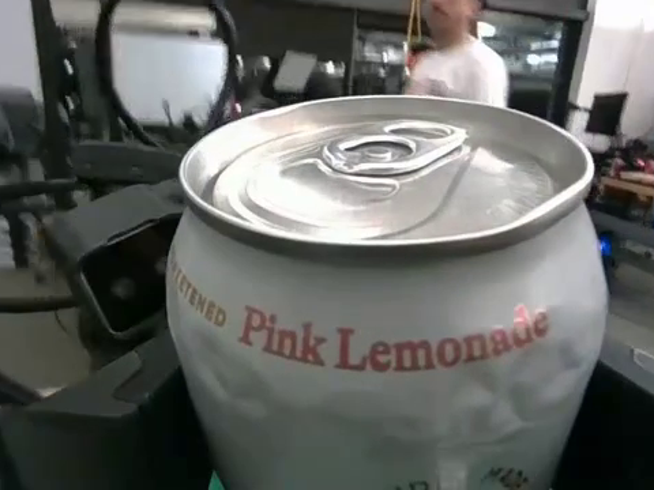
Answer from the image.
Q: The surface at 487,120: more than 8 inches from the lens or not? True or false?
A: False
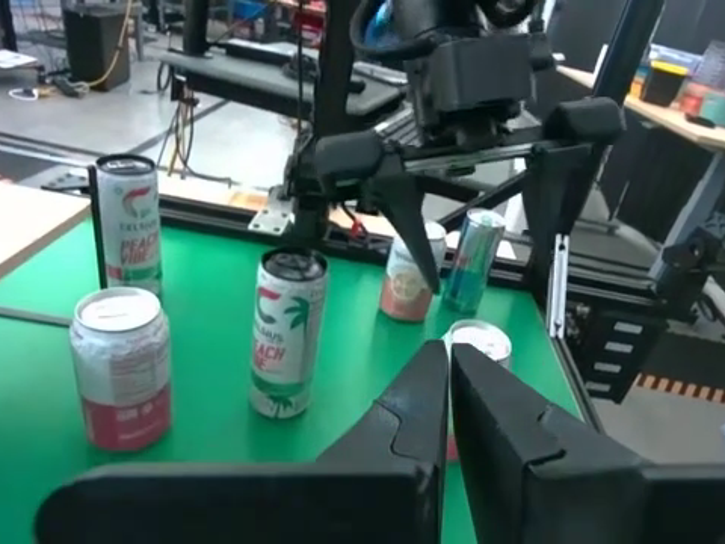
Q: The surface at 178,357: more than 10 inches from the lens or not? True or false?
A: True
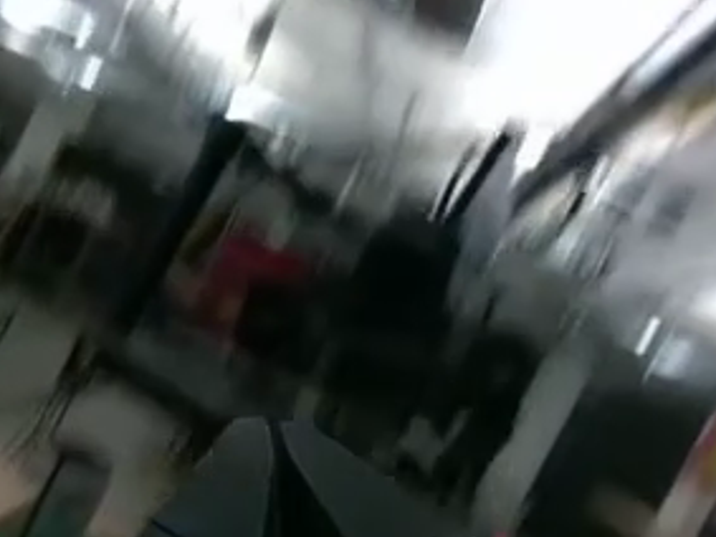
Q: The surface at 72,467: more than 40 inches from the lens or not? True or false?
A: False
